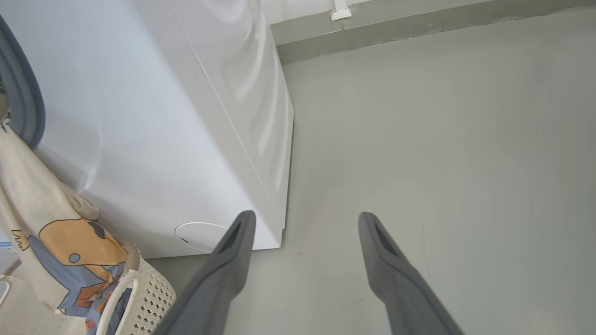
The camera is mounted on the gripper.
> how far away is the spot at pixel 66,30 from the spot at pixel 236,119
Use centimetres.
Around 16.7 cm.
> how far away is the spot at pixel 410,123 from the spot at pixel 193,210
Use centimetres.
Around 47.7 cm.
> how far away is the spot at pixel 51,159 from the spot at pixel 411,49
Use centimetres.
Around 87.4 cm.
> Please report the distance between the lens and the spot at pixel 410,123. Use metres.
Around 0.574 m.
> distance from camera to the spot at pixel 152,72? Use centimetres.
Around 20.8 cm.
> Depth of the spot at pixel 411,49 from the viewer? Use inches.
Around 30.9 in.
